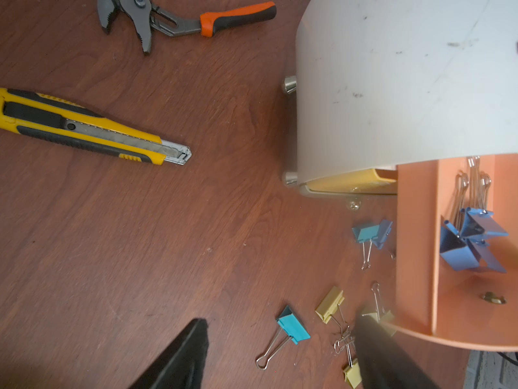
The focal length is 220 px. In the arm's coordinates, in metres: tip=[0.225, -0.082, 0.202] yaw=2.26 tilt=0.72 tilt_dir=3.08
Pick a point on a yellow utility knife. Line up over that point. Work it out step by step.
Yellow utility knife: at (32, 114)
Spot straight below the gripper: (200, 249)
Error right in the image ~ -0.137 m
Error up in the image ~ 0.121 m
Image right, in the arm's axes = (cos(yaw), sin(yaw)) = (cos(2.26), sin(2.26)) = (-0.636, 0.772)
Image up, in the arm's axes = (-sin(yaw), cos(yaw)) = (-0.772, -0.636)
Move = error right * image right + error up * image up = -0.137 * (-0.636, 0.772) + 0.121 * (-0.772, -0.636) = (-0.006, -0.183) m
Target = tip + move = (0.225, -0.082) + (-0.006, -0.183) = (0.219, -0.265) m
Length of the move = sqrt((-0.006)**2 + (-0.183)**2) = 0.183 m
Lined up before the move (within 0.02 m)? 0.183 >= 0.02, so no
